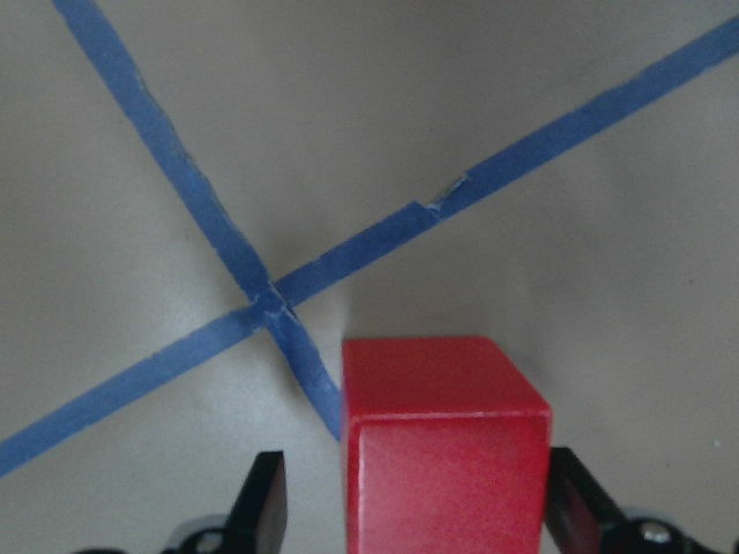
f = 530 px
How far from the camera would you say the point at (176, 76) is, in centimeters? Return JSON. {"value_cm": 14.4}
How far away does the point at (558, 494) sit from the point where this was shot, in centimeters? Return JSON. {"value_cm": 12.4}
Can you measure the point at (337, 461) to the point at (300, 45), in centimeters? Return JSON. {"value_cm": 12.8}
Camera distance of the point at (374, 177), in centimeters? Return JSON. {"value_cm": 15.6}
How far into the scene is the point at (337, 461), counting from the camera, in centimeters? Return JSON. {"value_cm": 17.7}
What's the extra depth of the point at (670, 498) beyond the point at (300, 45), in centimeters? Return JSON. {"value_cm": 4.9}
